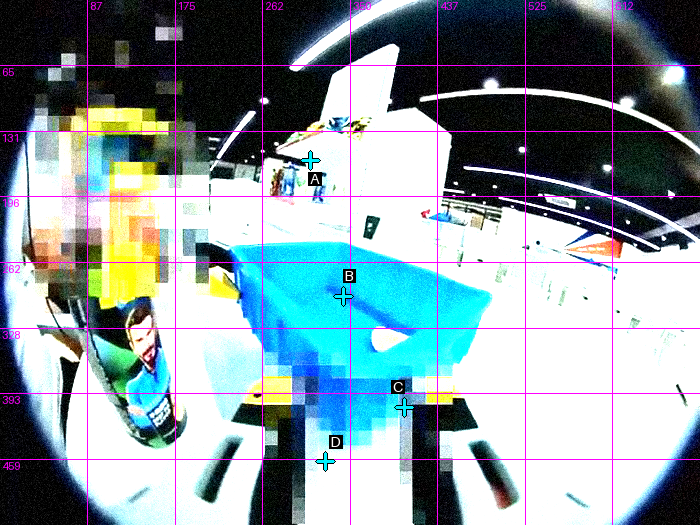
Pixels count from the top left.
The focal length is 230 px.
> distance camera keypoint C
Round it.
7 cm.
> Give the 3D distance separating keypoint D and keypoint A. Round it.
162 cm.
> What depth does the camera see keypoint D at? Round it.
12 cm.
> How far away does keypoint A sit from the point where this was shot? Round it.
145 cm.
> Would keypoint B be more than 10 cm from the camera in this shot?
Yes.
